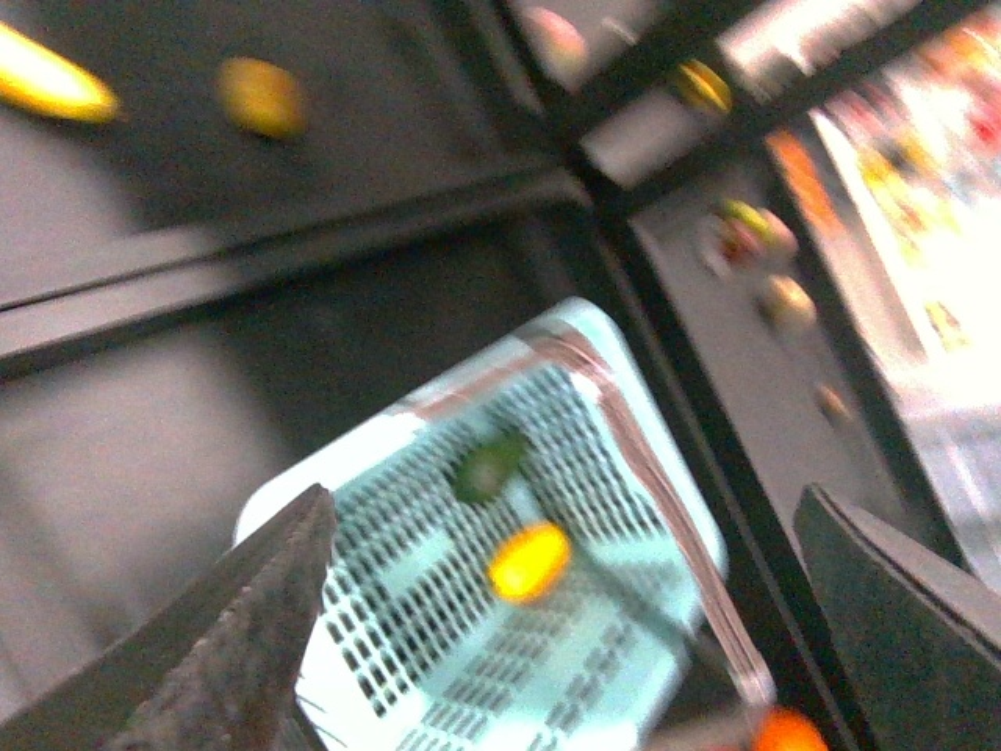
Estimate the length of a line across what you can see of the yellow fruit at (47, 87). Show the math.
Physical span ≈ 5.1 cm
Edge pixels: (34, 112), (64, 59)
Apparent span = sqrt((64 - 34)^2 + (112 - 59)^2) = 61 px
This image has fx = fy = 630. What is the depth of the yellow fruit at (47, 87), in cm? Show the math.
Depth = focal length * physical span / apparent span = 630 * 5.1 / 61 = 52.7 cm
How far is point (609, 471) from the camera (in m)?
0.610
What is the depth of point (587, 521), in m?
0.667
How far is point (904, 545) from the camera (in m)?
0.083
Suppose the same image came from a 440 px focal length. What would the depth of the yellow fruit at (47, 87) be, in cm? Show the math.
Depth = focal length * physical span / apparent span = 440 * 5.1 / 61 = 36.8 cm
